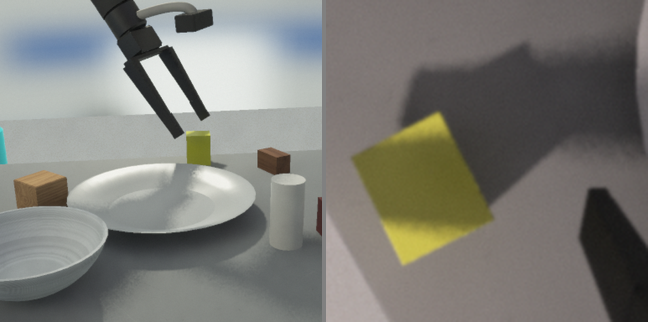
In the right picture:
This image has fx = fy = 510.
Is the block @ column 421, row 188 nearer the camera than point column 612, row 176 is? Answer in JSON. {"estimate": true}
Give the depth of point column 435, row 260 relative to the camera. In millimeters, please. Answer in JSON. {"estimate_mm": 197}
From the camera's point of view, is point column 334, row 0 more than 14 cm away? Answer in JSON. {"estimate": true}
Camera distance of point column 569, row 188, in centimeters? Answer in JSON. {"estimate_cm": 20.0}
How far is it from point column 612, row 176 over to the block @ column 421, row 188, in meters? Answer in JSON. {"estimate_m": 0.084}
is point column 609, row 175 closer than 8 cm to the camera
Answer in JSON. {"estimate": false}
